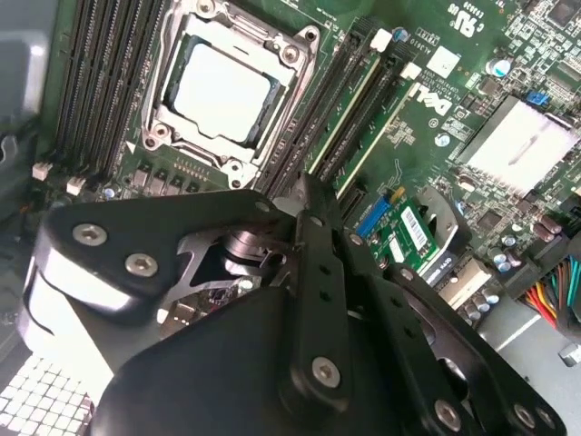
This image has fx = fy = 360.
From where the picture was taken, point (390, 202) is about 8.6 in away.
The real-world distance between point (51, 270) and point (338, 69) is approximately 6.4 in.
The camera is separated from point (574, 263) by 8.3 in.
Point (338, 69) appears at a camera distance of 7.3 in.
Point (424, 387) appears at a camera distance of 2.7 in.
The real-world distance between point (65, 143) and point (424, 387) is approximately 9.0 in.
